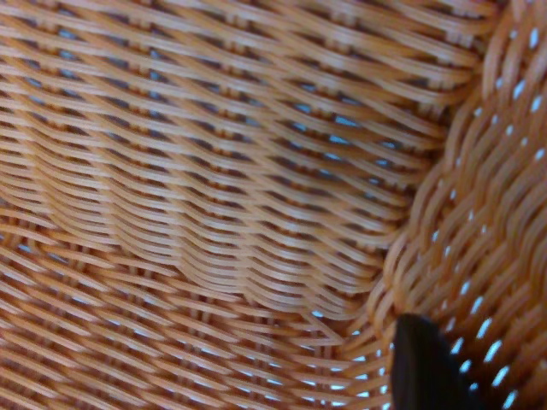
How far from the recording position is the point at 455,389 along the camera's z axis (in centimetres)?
9.1

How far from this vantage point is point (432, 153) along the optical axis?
0.456 ft

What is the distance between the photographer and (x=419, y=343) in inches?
4.21

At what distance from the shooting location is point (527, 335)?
95mm

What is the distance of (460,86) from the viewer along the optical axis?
0.128 metres

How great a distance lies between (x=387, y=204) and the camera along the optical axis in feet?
0.514

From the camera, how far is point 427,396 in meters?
0.089

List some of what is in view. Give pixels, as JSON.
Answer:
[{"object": "woven wall", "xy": [214, 171]}]

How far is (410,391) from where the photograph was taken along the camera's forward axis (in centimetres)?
9.2
